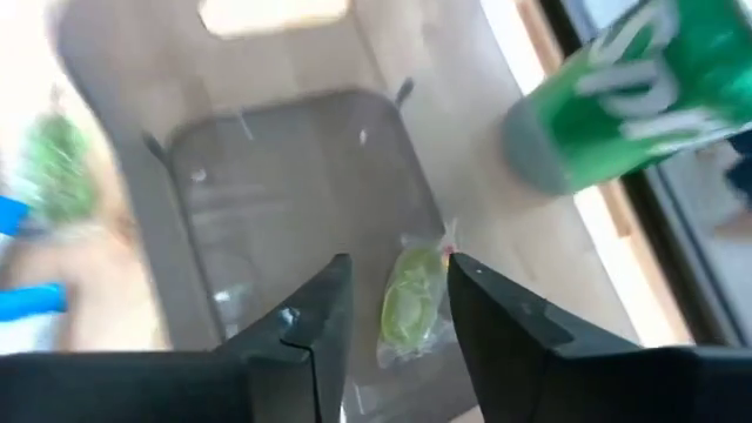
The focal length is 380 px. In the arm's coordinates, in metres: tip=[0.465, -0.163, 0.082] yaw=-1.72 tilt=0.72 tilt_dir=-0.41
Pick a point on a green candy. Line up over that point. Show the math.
Green candy: pixel (410, 302)
Spot straight below the gripper: (358, 299)
Gap right in the picture ≈ 0.022 m
Gap up in the picture ≈ -0.002 m
Picture right, in the arm's axes = (cos(yaw), sin(yaw)) = (cos(-1.72), sin(-1.72)) = (-0.149, -0.989)
Picture up, in the arm's axes = (-sin(yaw), cos(yaw)) = (0.989, -0.149)
Move = gap right × picture right + gap up × picture up = 0.022 × (-0.149, -0.989) + (-0.002) × (0.989, -0.149) = (-0.005, -0.021) m
Target = tip + move = (0.465, -0.163) + (-0.005, -0.021) = (0.460, -0.184) m
Length of the move = √((-0.005)² + (-0.021)²) = 0.022 m
Lined up before the move (within 0.02 m)? 0.022 ≥ 0.02, so no
